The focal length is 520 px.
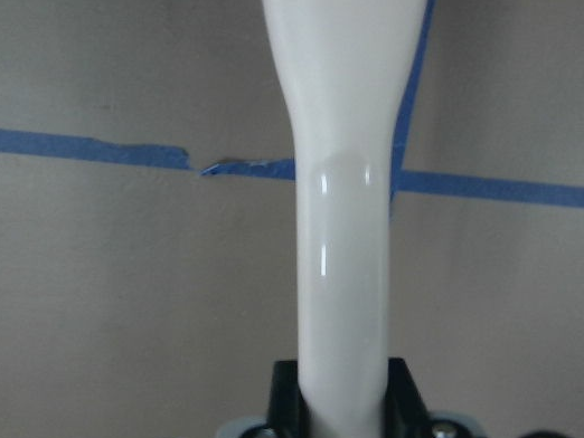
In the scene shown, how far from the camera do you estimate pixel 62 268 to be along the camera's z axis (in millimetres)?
238

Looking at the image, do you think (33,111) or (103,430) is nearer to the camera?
(33,111)

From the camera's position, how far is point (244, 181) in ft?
0.718

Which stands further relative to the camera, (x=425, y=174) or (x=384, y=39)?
(x=425, y=174)

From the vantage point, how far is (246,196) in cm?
22.2

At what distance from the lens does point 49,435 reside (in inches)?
11.25

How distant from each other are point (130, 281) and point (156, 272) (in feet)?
0.043

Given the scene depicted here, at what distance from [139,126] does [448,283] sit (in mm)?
154

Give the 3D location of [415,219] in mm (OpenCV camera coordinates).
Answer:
(54, 0, 226)

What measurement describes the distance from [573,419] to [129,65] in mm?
289

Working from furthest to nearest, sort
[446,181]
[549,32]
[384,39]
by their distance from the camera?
[446,181], [549,32], [384,39]

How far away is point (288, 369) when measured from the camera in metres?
0.150

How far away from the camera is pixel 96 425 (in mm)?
283

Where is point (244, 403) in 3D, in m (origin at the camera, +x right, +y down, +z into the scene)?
(-0.025, 0.098, 0.277)

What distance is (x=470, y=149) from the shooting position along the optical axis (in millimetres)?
212

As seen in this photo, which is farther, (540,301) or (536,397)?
(536,397)

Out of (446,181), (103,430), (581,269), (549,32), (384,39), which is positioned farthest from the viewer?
(103,430)

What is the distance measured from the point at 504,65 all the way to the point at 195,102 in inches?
4.72

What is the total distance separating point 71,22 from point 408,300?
0.185 metres

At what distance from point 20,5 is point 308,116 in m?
0.132

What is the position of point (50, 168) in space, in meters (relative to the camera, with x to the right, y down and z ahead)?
(-0.100, -0.021, 0.215)

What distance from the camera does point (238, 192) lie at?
221mm

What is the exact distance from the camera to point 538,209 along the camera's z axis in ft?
0.741
